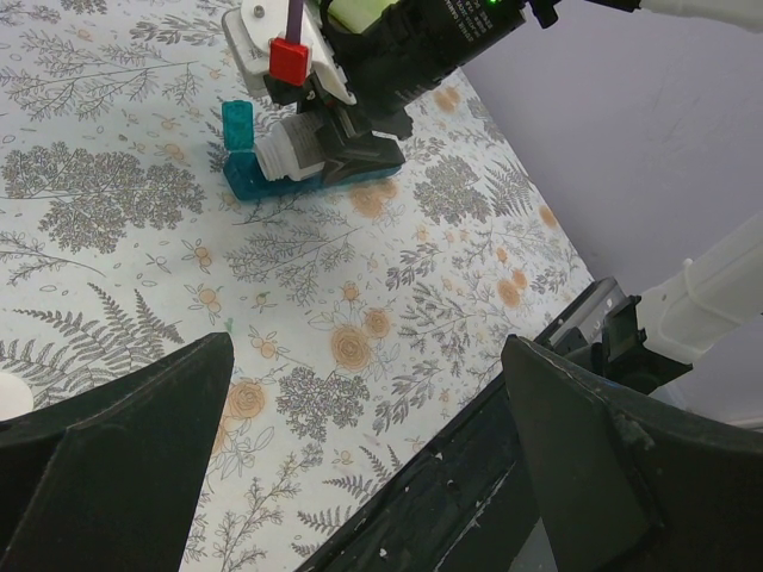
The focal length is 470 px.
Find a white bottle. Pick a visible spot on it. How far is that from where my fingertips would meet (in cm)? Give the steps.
Where the fingertips would meet: at (367, 346), depth ≈ 14.9 cm
White bottle: at (290, 151), depth ≈ 36.7 cm
Forward = object depth − fingertip depth = 36.7 − 14.9 = 21.8 cm
Right of the fingertips ≈ -6.3 cm
Down from the fingertips ≈ -12.7 cm
Total distance = √(forward² + right² + down²) = √(21.8² + (-6.3)² + (-12.7)²) = 26.0 cm
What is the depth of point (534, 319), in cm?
59.2
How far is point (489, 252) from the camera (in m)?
0.593
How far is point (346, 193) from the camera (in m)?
0.483
